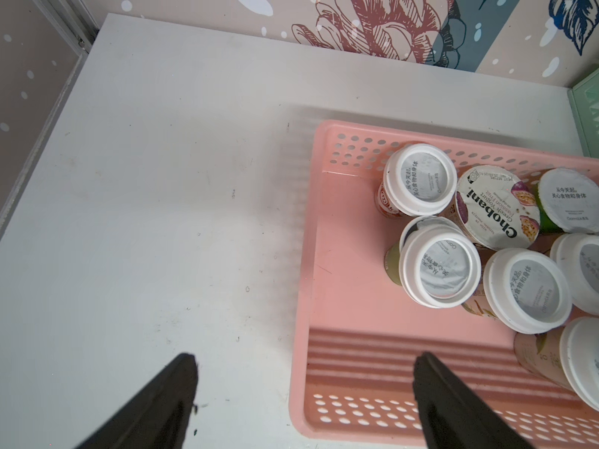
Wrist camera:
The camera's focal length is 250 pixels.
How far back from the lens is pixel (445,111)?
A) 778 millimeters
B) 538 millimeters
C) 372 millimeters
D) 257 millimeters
C)
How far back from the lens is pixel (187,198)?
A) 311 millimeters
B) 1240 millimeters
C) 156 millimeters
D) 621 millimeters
A)
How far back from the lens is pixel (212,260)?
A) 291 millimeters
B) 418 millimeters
A)
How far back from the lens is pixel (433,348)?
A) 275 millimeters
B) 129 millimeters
A)
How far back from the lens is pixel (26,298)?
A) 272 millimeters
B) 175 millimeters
A)
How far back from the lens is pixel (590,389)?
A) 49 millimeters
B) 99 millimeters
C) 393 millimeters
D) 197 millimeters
D)
